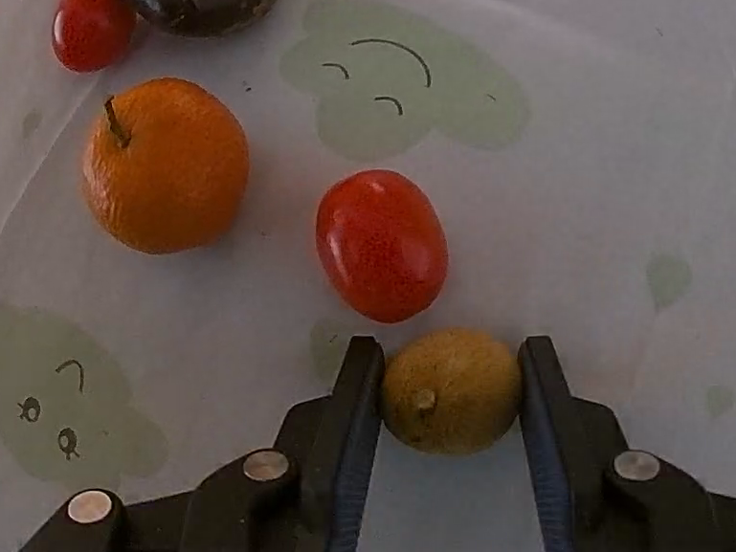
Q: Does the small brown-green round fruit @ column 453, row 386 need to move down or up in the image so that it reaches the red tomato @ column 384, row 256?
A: up
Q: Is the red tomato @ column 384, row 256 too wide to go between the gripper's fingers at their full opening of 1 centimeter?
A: yes
